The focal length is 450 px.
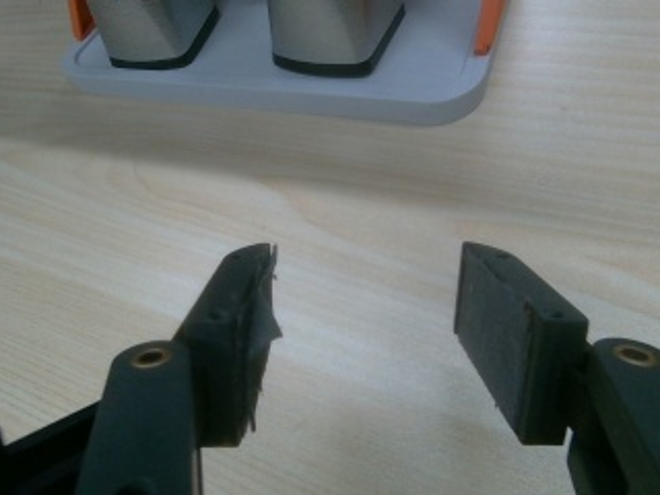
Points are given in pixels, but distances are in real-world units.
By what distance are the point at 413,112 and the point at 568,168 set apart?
0.204 ft

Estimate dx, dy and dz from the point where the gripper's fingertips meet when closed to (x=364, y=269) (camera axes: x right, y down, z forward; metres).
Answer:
(0.004, 0.001, 0.046)

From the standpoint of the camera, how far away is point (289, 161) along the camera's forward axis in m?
0.193

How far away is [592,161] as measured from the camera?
16.1 centimetres

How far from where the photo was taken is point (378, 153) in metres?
0.184

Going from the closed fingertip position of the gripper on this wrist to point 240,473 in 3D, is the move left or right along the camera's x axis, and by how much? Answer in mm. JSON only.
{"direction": "left", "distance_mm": 34}

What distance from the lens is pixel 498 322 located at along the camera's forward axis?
8.2cm

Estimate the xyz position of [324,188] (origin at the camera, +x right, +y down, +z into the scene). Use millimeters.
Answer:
(-2, -24, 181)

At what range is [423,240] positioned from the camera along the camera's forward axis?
6.26 inches

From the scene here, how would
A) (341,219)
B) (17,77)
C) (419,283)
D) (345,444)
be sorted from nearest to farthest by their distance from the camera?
(345,444) → (419,283) → (341,219) → (17,77)

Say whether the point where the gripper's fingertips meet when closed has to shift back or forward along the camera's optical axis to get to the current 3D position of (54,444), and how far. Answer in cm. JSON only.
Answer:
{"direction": "back", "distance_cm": 5.4}

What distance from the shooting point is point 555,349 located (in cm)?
6.9

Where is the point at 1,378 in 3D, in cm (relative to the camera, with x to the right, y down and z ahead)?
(-12.4, 4.9, 16.6)

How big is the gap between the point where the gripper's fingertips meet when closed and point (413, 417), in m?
0.049

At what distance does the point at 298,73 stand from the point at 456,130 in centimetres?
7.7

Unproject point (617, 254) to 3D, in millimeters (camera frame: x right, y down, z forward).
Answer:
(91, 2, 142)

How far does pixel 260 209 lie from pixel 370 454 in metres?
0.101

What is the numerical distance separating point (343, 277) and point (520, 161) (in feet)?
0.260

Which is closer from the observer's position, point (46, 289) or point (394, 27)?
point (46, 289)

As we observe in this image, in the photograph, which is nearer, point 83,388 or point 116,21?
point 83,388

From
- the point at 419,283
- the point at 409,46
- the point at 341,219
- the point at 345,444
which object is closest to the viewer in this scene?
the point at 345,444

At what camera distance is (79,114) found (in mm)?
246

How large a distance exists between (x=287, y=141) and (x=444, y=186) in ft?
0.240

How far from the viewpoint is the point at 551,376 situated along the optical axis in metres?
0.070

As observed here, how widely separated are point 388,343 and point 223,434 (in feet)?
0.260

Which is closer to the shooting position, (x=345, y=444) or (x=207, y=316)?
(x=207, y=316)

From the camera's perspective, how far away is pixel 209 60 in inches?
8.96
